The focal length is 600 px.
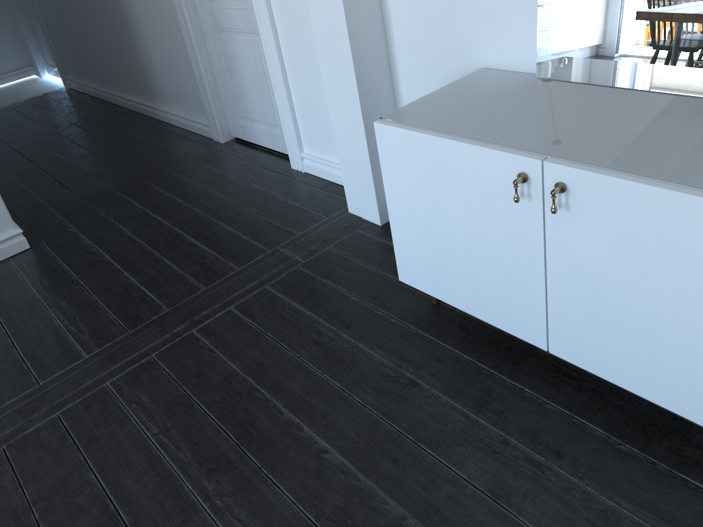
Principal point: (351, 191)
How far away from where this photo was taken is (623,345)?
1.52m

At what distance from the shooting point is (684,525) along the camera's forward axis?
1362mm

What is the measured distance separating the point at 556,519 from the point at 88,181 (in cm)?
339

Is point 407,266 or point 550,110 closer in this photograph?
point 407,266

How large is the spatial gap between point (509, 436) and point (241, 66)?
8.72 feet

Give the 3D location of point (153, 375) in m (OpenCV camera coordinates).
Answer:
(-0.69, 0.65, 2.12)

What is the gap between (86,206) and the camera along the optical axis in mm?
3540

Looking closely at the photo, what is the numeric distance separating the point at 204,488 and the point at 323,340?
0.63 meters

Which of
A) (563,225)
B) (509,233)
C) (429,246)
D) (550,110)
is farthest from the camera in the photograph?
(550,110)

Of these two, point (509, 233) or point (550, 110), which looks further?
point (550, 110)

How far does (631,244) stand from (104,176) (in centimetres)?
340

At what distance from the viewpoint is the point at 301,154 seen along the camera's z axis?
339cm

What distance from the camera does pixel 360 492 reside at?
5.17ft

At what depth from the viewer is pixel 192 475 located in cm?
171

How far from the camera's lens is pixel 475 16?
6.98ft

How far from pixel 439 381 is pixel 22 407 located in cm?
143

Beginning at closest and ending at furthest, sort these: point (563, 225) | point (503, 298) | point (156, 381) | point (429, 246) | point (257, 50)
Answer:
1. point (563, 225)
2. point (503, 298)
3. point (429, 246)
4. point (156, 381)
5. point (257, 50)

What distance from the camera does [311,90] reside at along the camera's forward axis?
308 centimetres

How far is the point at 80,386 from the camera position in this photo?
213 centimetres

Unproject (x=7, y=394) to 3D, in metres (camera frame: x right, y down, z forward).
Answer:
(-1.23, 0.73, 2.16)

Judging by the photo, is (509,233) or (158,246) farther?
(158,246)

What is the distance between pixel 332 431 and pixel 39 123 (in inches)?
184

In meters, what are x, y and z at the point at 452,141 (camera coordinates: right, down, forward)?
(0.28, -0.14, 1.67)
